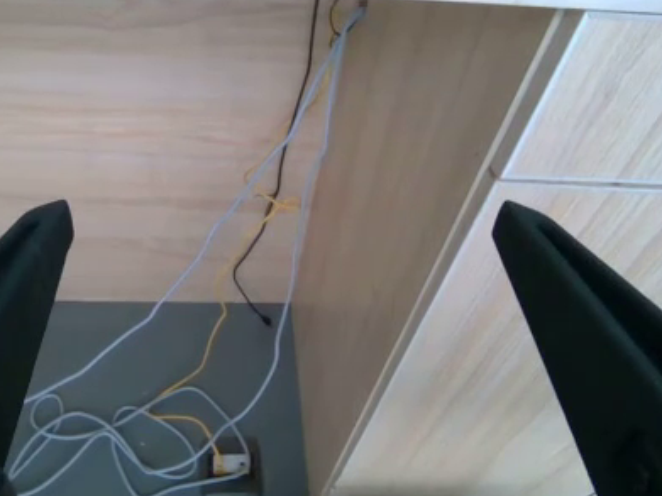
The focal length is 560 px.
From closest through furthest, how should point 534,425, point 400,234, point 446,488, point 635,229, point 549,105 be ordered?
1. point 549,105
2. point 635,229
3. point 400,234
4. point 534,425
5. point 446,488

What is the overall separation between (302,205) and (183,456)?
1.693ft

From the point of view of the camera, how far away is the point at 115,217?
1.03 meters

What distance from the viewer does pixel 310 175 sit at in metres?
1.01

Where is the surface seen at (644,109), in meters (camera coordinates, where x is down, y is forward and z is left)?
(-0.087, 0.388, -0.193)

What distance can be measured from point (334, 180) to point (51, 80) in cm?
46.3

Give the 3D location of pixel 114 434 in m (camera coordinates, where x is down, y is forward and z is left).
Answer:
(0.353, 1.027, 0.408)

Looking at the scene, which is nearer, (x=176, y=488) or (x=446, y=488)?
(x=446, y=488)

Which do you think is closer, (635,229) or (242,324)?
(635,229)

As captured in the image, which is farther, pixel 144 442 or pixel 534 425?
pixel 144 442

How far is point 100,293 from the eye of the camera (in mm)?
1186

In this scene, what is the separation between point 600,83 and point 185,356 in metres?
0.96

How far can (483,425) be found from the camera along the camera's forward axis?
28.80 inches

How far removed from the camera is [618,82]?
369 mm

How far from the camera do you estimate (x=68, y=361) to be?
1.10 meters

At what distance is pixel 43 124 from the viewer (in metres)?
0.87

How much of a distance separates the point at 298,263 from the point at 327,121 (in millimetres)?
351

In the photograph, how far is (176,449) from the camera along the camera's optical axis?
1.04m

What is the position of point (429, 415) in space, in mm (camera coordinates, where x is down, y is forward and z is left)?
(199, 698, -113)

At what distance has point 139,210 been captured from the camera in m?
1.03

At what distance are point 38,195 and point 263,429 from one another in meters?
0.61

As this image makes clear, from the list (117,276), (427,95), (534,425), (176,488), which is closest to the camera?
(427,95)

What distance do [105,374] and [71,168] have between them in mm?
427
